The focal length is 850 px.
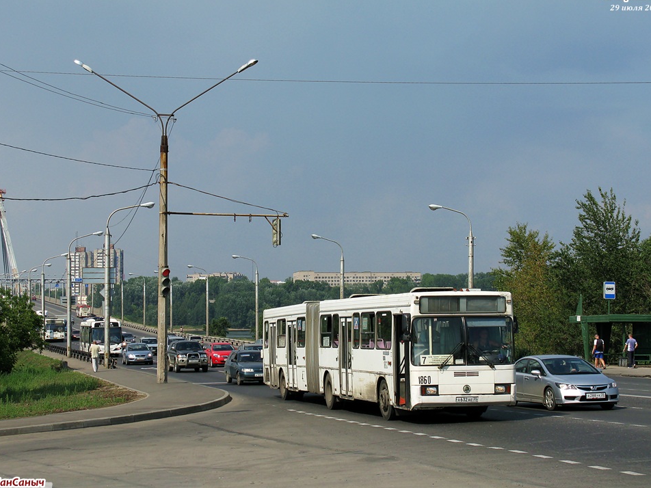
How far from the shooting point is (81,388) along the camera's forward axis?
31.3 metres

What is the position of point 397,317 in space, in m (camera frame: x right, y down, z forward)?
(1.57, 1.60, 18.42)

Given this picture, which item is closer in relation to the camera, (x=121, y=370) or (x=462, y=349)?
(x=462, y=349)

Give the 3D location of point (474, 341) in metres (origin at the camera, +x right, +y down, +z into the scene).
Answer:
(3.13, 2.05, 17.86)

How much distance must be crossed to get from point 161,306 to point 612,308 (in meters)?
29.8

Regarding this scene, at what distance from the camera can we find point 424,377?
17.5m

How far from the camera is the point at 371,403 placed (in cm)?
2440

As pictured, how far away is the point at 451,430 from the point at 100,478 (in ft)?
25.7

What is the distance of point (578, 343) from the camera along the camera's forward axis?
5082 cm

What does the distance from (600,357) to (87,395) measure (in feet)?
79.6

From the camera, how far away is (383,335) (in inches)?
751

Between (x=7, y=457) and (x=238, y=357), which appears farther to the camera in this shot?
(x=238, y=357)

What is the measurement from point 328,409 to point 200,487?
13.0m

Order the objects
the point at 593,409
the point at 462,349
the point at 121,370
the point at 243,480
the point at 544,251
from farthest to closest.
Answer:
the point at 544,251 → the point at 121,370 → the point at 593,409 → the point at 462,349 → the point at 243,480

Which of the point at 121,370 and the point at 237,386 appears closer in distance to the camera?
the point at 237,386

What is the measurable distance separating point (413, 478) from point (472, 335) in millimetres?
7410

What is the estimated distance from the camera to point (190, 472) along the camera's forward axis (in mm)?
11717

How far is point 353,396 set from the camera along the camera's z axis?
21.1 m

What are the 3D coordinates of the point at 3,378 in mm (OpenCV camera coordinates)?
(-14560, 6113, 38331)

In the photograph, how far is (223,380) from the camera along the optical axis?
40.1 metres

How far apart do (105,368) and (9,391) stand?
14133 mm

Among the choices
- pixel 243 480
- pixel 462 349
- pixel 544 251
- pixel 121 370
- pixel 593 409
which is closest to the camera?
pixel 243 480

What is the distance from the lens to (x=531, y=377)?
852 inches
